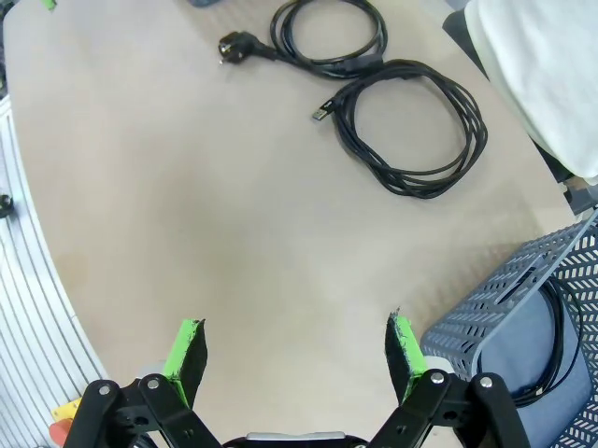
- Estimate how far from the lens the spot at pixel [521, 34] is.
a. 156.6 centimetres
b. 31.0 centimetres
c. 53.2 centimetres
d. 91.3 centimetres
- b
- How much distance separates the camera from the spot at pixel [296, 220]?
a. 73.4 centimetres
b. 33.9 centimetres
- b
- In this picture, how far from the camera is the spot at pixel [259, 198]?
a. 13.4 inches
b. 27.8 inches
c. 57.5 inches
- a
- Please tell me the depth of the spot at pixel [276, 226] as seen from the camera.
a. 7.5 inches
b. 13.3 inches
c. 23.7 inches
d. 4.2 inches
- b
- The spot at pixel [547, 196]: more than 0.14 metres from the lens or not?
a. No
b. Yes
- b
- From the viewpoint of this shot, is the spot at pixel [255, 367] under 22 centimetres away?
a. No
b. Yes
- a
